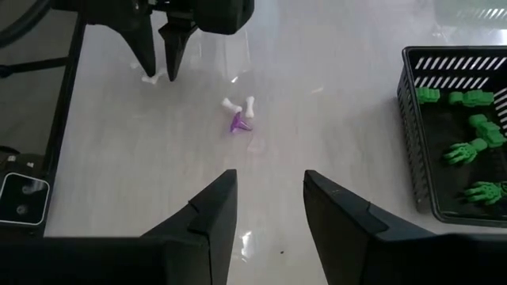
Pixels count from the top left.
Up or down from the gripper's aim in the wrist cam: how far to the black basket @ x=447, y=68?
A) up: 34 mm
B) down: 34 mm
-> A)
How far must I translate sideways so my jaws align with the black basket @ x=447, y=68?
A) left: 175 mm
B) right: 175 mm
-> B)
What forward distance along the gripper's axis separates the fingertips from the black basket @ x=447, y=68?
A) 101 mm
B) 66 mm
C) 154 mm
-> C)
